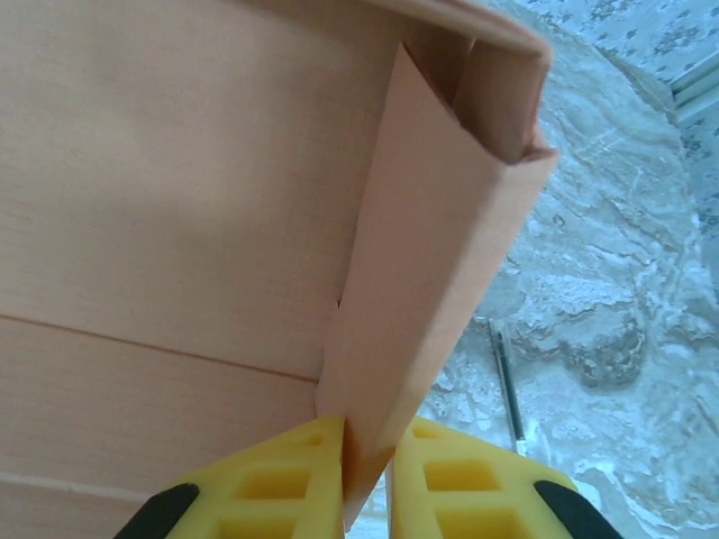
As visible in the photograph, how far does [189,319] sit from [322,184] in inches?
2.06

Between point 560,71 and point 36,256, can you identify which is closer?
point 36,256

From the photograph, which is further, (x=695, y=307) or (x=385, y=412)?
(x=695, y=307)

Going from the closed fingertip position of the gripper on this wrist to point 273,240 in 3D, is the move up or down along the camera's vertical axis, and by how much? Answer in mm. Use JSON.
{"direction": "up", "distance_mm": 42}

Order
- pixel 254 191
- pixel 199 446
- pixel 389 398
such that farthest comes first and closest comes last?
pixel 199 446
pixel 254 191
pixel 389 398

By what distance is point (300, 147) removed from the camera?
8.9 cm

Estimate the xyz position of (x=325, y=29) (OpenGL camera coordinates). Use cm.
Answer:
(-0.6, 4.2, -7.7)

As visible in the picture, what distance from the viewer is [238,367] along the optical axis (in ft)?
0.40

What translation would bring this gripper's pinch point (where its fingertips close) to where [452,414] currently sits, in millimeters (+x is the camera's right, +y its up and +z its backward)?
(63, -66, -214)

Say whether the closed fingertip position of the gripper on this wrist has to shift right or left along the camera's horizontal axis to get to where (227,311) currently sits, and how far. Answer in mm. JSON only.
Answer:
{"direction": "left", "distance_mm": 35}

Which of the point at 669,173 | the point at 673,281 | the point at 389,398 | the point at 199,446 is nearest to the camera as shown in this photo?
the point at 389,398

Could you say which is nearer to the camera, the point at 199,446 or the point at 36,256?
the point at 36,256

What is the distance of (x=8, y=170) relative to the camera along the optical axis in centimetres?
9.2

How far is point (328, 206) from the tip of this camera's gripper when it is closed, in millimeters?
50

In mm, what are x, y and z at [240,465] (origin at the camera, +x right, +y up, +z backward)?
(-19, -32, -71)

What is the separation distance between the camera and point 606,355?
1.271 ft

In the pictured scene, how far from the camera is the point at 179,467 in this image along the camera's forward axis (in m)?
0.13

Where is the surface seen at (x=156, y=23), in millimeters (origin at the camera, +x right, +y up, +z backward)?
(-36, 44, -77)

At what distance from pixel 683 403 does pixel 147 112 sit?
0.50 m

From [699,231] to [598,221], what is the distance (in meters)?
0.18

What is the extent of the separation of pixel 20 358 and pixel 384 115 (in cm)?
11.8

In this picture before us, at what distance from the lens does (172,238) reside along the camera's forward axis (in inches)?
3.96

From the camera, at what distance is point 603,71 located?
0.53m

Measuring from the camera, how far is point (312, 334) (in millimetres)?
116

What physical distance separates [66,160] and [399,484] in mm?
90

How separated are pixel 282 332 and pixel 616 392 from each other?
37.0 centimetres

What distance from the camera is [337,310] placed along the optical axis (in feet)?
0.36
